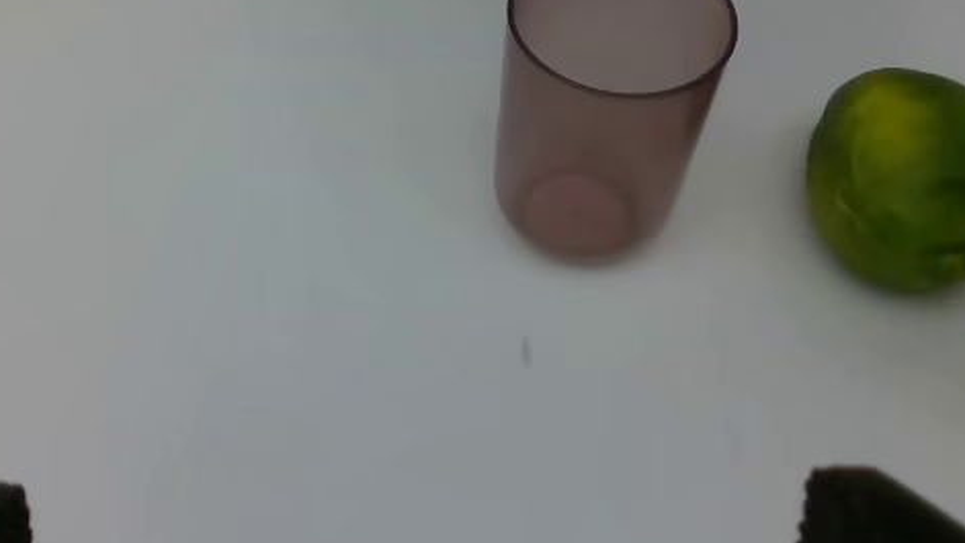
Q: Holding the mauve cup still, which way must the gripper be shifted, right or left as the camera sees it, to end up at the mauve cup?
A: Right
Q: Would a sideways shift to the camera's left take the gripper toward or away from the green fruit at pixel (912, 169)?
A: Away from
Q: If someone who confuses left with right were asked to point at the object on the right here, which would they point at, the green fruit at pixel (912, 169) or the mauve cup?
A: The mauve cup
